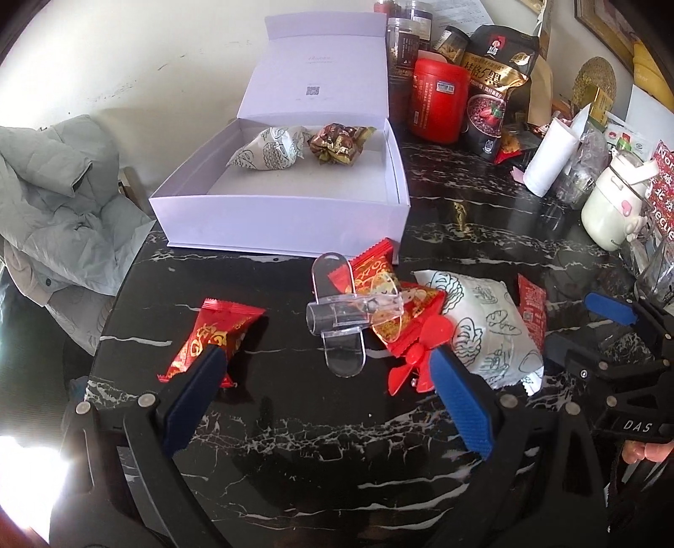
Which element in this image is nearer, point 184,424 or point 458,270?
point 184,424

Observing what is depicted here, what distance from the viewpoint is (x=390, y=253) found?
18.9 centimetres

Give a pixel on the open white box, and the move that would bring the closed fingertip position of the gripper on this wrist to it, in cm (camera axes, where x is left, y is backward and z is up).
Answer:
[278, 219], offset (3.8, -6.1, 7.3)

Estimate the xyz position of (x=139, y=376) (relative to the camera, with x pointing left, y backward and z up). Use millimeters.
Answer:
(143, -144, -80)

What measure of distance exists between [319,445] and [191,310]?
137 mm

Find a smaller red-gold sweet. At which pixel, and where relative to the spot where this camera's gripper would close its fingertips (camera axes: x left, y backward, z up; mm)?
[215, 337], offset (68, -10, -6)

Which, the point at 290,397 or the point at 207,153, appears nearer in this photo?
the point at 290,397

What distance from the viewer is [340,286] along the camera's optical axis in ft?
0.573

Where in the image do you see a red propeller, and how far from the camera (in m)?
[415, 358], 0.134 m

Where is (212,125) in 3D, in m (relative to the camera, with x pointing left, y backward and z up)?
(0.310, -0.562, 0.384)

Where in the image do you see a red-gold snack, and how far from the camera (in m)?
[423,298], 0.158 m

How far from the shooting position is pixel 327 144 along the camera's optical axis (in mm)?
284

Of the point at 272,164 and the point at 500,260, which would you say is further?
the point at 272,164

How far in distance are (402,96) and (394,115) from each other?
41 mm

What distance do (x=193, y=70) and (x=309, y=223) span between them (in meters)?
0.611

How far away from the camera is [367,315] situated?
0.514 ft

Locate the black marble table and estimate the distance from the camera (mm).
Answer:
(485,236), 240 mm

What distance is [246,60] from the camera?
436 millimetres

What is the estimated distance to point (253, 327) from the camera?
0.577 ft

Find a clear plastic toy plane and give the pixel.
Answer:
(337,314)

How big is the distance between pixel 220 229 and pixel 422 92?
38.8cm

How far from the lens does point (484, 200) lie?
0.934ft

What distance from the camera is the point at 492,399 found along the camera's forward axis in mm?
65
